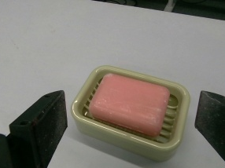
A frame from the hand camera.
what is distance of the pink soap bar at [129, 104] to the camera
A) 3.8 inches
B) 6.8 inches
B
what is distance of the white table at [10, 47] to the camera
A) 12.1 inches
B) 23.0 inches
A
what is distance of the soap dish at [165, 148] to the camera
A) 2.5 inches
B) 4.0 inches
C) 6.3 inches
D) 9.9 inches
C
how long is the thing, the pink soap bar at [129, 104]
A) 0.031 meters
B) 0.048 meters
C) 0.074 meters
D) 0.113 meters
C
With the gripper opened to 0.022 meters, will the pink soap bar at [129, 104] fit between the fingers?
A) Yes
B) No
B
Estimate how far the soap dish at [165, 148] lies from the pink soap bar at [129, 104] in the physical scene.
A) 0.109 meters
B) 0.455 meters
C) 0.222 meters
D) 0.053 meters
D
